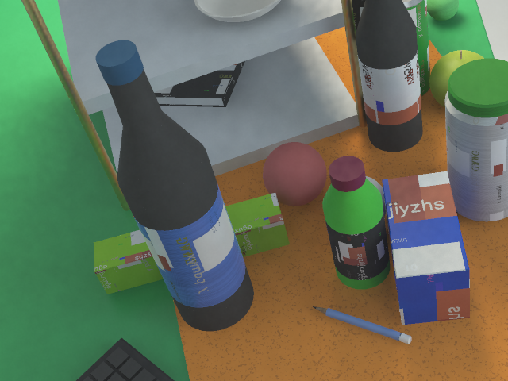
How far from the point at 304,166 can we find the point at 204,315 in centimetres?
18.0

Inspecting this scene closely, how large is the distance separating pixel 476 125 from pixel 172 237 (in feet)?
0.906

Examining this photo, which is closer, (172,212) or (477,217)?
(172,212)

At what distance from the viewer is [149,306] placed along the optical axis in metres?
0.773

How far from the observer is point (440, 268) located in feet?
2.115

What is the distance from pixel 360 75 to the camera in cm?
80.3

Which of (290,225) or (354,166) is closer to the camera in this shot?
(354,166)

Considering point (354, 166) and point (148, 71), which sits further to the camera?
point (148, 71)

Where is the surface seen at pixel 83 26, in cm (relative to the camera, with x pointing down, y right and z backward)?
(-18.2, -18.9, -85.9)

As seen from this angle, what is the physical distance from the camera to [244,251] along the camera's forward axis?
0.783 m

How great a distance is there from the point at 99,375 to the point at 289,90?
1.335 ft

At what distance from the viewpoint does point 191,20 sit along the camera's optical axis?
0.824 meters

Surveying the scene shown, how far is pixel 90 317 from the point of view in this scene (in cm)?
78.0

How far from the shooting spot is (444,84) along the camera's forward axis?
836mm

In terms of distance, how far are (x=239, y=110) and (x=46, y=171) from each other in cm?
24.8

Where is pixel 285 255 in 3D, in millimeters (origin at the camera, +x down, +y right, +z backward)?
(66, 32, -781)

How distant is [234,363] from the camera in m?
0.707
